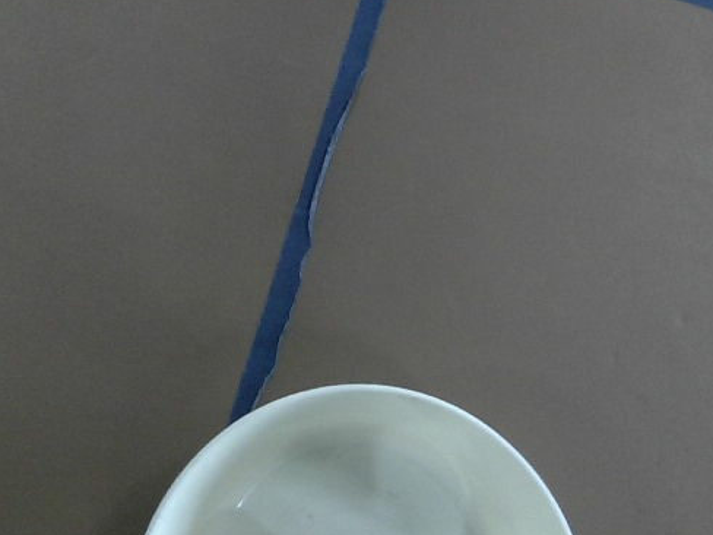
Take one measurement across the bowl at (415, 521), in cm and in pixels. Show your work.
Actual span ≈ 10.7 cm
Edge pixels: (158, 509), (558, 509)
Span in pixels = 558 - 158 = 400 px
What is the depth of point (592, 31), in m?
0.27
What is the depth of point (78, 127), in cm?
24.7
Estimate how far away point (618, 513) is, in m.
0.23
